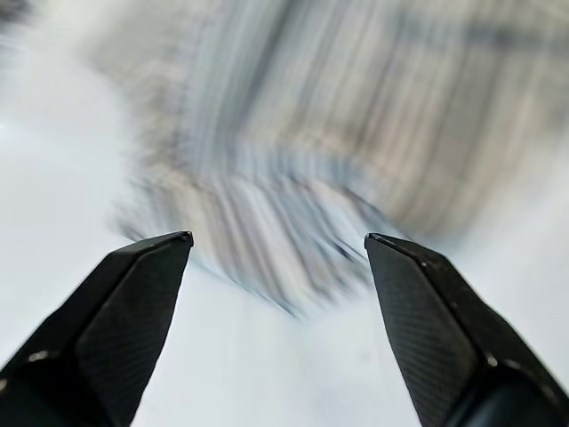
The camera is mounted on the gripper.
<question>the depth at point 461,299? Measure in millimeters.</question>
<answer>58</answer>
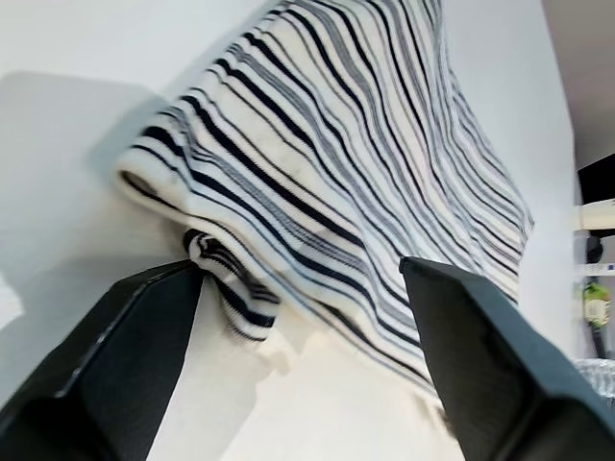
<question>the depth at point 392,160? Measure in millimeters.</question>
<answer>163</answer>
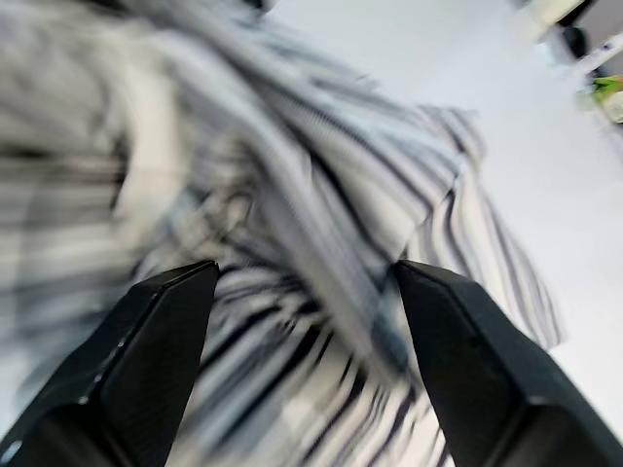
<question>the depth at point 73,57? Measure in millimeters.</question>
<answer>92</answer>
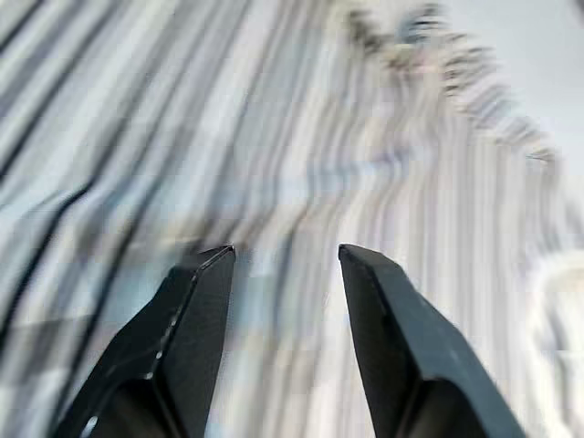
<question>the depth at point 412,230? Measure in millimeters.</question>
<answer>175</answer>
